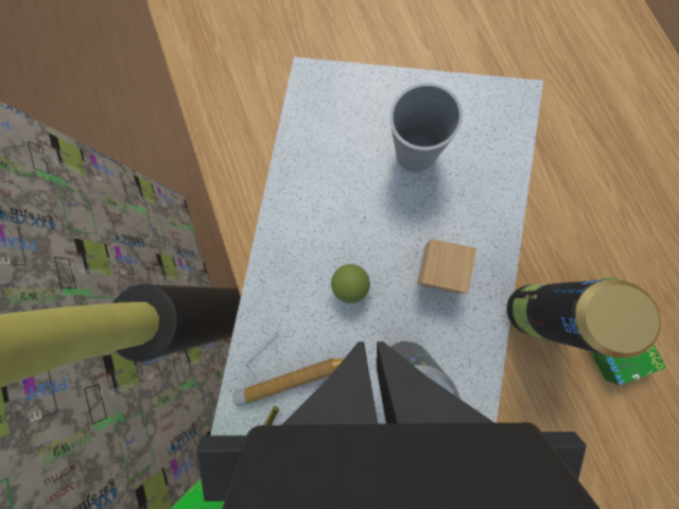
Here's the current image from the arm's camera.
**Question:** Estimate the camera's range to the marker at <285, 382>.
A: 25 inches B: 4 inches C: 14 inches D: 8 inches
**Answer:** C

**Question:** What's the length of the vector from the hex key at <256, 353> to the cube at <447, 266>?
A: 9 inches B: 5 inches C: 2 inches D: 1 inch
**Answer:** A

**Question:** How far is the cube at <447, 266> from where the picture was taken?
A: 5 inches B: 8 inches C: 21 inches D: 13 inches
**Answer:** D

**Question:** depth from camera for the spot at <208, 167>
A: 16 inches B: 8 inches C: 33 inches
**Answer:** A

